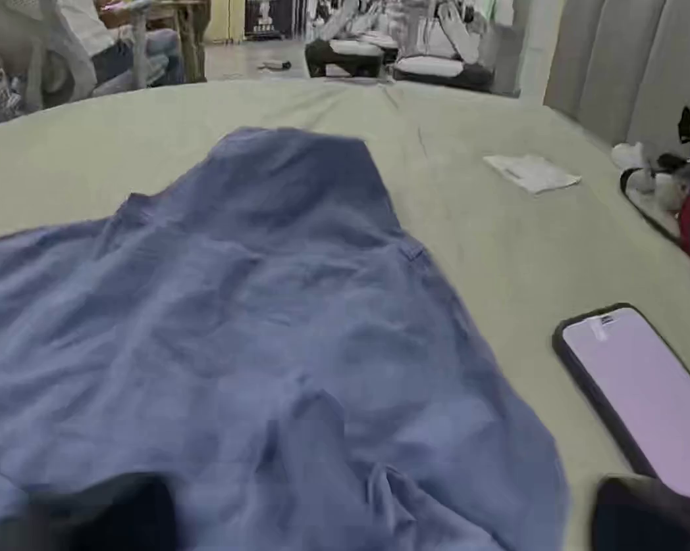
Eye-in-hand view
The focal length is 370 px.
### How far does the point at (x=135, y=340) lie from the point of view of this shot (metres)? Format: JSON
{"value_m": 0.170}

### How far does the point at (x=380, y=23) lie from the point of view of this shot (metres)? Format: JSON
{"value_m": 3.210}

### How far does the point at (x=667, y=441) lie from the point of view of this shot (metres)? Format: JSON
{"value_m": 0.125}

